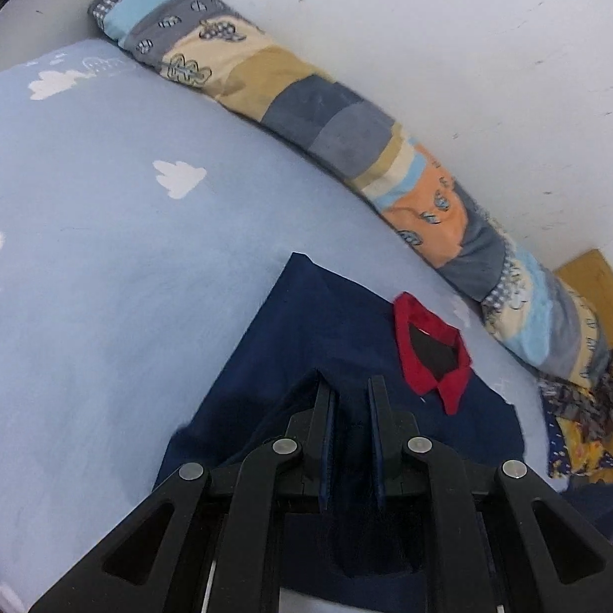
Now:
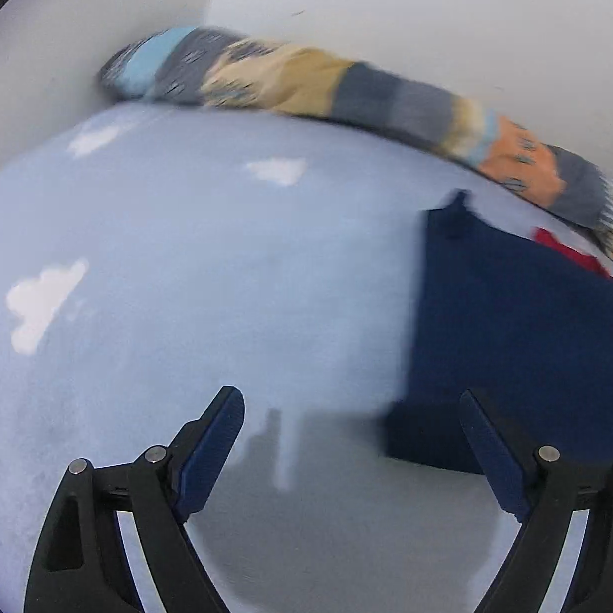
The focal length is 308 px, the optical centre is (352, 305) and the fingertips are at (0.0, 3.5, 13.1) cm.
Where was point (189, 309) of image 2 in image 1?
[67, 305]
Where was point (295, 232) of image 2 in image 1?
[165, 251]
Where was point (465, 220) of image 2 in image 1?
[322, 274]
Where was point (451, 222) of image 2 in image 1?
[305, 270]
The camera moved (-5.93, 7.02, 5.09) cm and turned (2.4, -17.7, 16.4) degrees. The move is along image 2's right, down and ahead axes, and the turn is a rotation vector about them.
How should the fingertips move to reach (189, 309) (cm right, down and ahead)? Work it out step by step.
In image 1: (67, 305)
Lens distortion: too large to triangulate
Depth ≈ 19.4 cm
Right of the camera ≈ -11.4 cm
Down from the camera ≈ 0.3 cm
Offset = (right, down, depth) - fingertips = (-11.4, 0.3, 19.4) - (0.0, 3.5, 13.1) = (-11.4, -3.2, 6.3) cm
Is that point where the fingertips would close? no
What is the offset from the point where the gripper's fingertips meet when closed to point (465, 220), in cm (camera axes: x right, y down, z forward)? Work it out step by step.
In image 1: (322, 274)
Lens distortion: too large to triangulate
Depth ≈ 32.5 cm
Right of the camera ≈ 12.9 cm
Down from the camera ≈ -9.6 cm
Offset = (right, down, depth) - fingertips = (12.9, -9.6, 32.5) - (0.0, 3.5, 13.1) = (12.9, -13.1, 19.4) cm
Is that point where the fingertips would close? no
